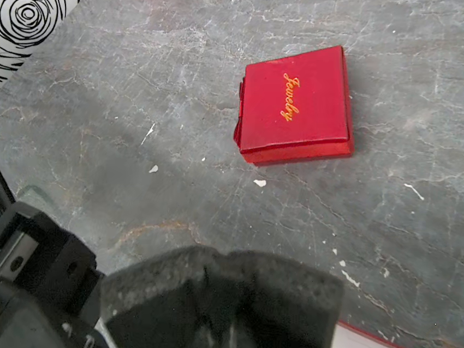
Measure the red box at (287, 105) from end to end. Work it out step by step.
Real size ~ 8.8 cm
Edges: (240, 110), (349, 100)
Apparent size = sqrt((349 - 240)**2 + (110 - 100)**2) = 109 px
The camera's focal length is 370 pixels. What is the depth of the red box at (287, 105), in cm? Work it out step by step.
Depth = focal length * real size / apparent size = 370 * 8.8 / 109 = 29.9 cm
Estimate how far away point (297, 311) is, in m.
0.084
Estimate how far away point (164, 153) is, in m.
0.376
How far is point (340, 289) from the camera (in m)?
0.085
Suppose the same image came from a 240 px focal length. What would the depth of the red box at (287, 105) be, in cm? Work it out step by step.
Depth = focal length * real size / apparent size = 240 * 8.8 / 109 = 19.4 cm
